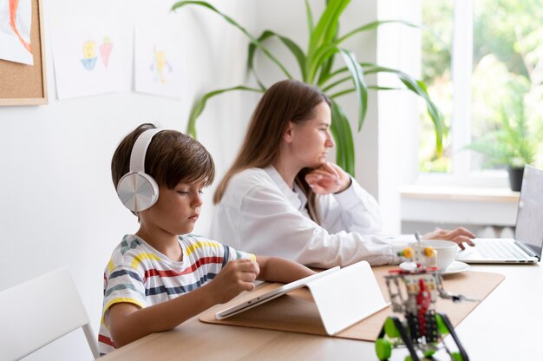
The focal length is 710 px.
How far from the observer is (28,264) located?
192 centimetres

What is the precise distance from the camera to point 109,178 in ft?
7.31

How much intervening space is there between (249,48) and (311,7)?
0.32 metres

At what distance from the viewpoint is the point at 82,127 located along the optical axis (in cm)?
212

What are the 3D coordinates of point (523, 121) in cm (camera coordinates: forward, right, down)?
(323, 114, -27)

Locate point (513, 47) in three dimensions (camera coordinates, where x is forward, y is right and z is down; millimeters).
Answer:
(3377, 1145, -631)

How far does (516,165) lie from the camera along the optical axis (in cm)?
321

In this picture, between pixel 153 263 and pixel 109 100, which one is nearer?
pixel 153 263

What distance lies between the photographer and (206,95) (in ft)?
8.81

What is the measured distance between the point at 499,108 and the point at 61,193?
6.92 ft

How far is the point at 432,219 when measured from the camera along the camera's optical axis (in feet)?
11.0

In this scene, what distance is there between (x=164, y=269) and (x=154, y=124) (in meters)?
0.32

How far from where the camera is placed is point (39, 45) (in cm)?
192

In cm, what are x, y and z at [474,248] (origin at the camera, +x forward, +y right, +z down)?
(191, 55, 18)

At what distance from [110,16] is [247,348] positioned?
1412 millimetres

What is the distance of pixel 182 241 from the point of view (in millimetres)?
1528

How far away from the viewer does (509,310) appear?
1.35 m

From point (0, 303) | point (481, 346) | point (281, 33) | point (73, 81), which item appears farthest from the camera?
point (281, 33)

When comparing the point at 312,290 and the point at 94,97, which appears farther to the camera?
the point at 94,97

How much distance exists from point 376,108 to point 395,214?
0.58m

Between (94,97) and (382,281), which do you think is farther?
(94,97)

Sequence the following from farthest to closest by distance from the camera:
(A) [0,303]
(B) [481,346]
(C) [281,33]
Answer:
(C) [281,33] > (A) [0,303] > (B) [481,346]

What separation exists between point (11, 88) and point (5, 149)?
0.16 metres
